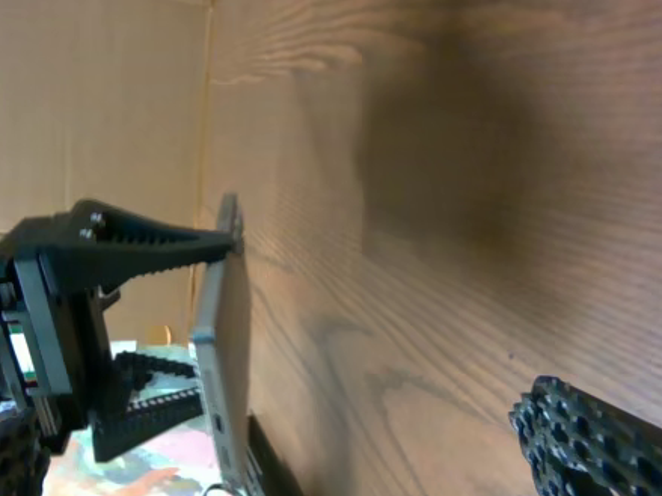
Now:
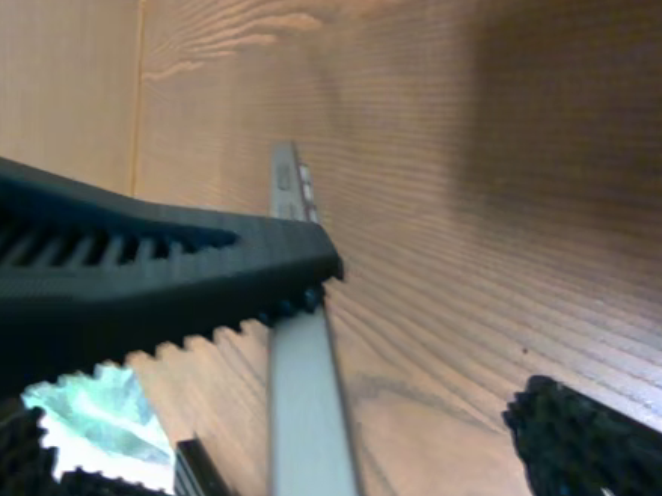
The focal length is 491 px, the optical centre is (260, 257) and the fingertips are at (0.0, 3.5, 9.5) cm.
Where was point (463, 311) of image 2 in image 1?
[466, 320]
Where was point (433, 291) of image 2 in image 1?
[445, 302]
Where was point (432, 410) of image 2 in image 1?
[442, 401]
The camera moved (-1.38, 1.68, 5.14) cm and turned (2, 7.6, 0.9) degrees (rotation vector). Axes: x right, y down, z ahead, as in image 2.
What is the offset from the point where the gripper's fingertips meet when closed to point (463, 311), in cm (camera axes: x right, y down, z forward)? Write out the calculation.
Match in image 1: (466, 320)
Lens distortion: small
Without the rotation = (466, 320) rotated by (-2, -7.6, -0.9) degrees = (395, 332)
Shift in x = 395 − 463 = -68 px
Pixels from centre = 395 − 260 = 135 px
Depth = (focal length × move right − pixels from centre × move ahead) ÷ shift = (491 × (-1.38) − 135 × 5.14) ÷ (-68) = (-677.58 − 693.9) ÷ (-68) = -1371.48 ÷ (-68) = 20.2 cm
Right of the camera = (x − centre x) × depth ÷ focal length = (463 − 260) × 20.2 ÷ 491 = 8.4 cm
Down from the camera = (y − centre y) × depth ÷ focal length = (311 − 257) × 20.2 ÷ 491 = 2.2 cm
Offset = (right, down, depth) − fingertips = (8.4, 2.2, 20.2) − (0.0, 3.5, 9.5) = (8.4, -1.3, 10.7) cm
Would the fingertips close on that exact spot? no
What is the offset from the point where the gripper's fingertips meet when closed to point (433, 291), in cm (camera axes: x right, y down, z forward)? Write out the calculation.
Match in image 1: (445, 302)
Lens distortion: small
Without the rotation = (445, 302) rotated by (-2, -7.6, -0.9) degrees = (375, 315)
Shift in x = 375 − 433 = -58 px
Pixels from centre = 375 − 260 = 115 px
Depth = (focal length × move right − pixels from centre × move ahead) ÷ shift = (491 × (-1.38) − 115 × 5.14) ÷ (-58) = (-677.58 − 591.1) ÷ (-58) = -1268.68 ÷ (-58) = 21.9 cm
Right of the camera = (x − centre x) × depth ÷ focal length = (433 − 260) × 21.9 ÷ 491 = 7.7 cm
Down from the camera = (y − centre y) × depth ÷ focal length = (291 − 257) × 21.9 ÷ 491 = 1.5 cm
Offset = (right, down, depth) − fingertips = (7.7, 1.5, 21.9) − (0.0, 3.5, 9.5) = (7.7, -2.0, 12.4) cm
Would the fingertips close on that exact spot? no
